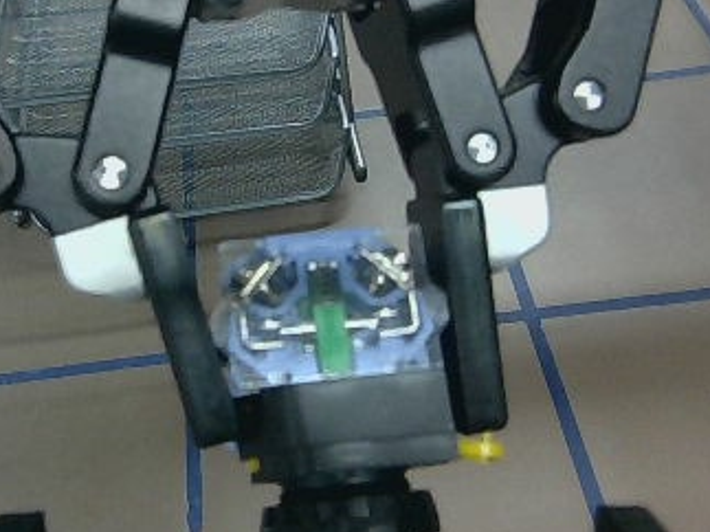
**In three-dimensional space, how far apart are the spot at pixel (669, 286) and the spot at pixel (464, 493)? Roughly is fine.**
around 22cm

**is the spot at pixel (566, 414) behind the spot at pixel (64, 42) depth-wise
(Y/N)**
N

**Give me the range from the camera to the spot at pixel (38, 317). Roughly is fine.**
around 75cm

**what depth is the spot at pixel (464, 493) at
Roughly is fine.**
around 65cm

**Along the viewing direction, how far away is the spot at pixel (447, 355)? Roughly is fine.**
around 18cm

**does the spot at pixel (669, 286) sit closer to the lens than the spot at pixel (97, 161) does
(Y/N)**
N

